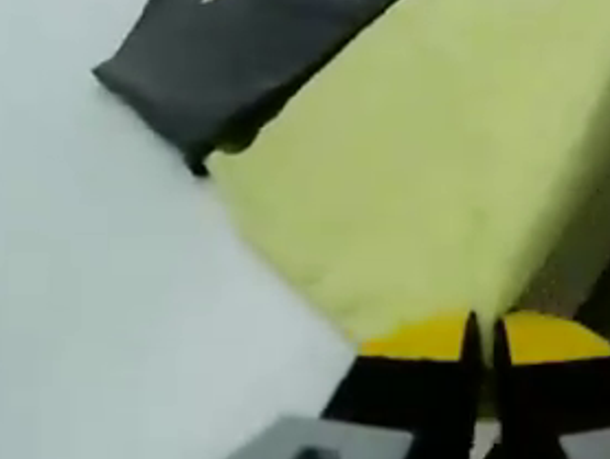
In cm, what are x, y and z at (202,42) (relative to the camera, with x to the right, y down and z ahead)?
(-7.7, -11.9, 29.7)

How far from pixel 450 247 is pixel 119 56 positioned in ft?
0.90

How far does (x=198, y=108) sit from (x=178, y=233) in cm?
7.5

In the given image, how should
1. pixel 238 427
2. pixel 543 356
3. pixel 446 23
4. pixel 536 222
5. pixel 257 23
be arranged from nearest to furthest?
pixel 543 356
pixel 536 222
pixel 238 427
pixel 446 23
pixel 257 23

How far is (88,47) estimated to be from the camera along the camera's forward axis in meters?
0.36

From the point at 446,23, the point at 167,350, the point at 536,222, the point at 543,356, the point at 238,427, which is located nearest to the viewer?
the point at 543,356

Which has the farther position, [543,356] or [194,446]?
[194,446]

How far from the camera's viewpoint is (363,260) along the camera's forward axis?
0.703 ft

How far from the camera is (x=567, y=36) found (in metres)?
0.23

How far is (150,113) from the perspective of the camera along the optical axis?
28.5 cm

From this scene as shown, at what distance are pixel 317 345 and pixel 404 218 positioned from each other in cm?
7.3

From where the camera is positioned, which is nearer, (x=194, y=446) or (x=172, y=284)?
(x=194, y=446)

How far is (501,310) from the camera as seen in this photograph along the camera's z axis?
113 millimetres

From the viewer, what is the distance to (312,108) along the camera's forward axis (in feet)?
0.84

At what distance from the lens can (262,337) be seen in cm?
21.7

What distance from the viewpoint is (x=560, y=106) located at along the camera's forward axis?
0.21 meters

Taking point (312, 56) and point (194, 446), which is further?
point (312, 56)

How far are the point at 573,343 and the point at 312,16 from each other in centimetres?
26.0

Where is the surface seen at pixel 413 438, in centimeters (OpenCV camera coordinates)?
(1.5, 3.5, 7.1)

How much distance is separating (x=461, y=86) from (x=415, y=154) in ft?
0.16

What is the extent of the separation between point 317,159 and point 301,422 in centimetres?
17.9

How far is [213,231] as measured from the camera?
0.807 feet

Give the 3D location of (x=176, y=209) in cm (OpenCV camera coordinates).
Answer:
(-7.4, -0.8, 25.9)
